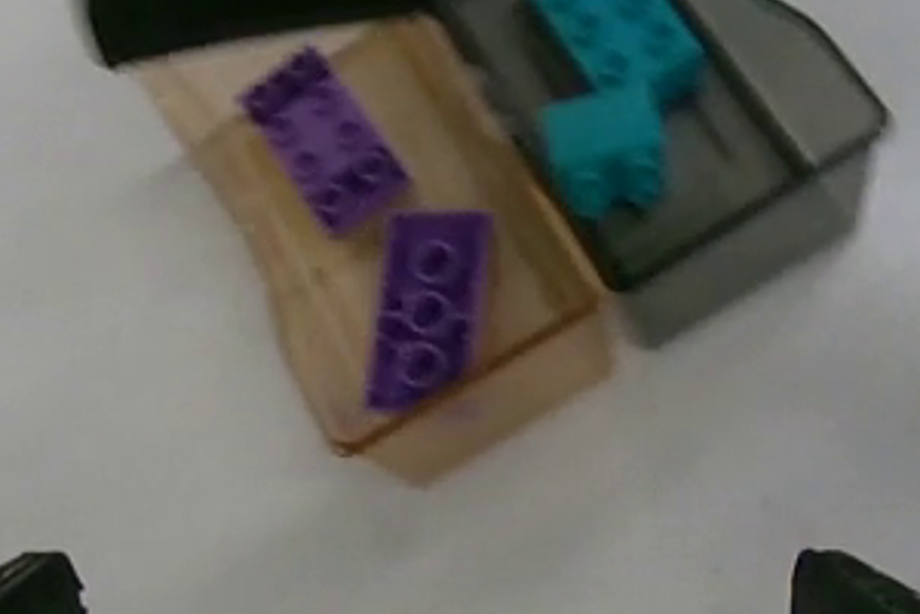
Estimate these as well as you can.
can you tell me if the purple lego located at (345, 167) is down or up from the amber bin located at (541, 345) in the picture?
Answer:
up
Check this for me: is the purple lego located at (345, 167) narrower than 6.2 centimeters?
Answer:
yep
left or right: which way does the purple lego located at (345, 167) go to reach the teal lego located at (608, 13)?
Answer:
right
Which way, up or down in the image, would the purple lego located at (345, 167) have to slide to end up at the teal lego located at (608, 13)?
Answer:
up
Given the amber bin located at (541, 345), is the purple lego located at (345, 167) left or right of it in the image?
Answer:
left
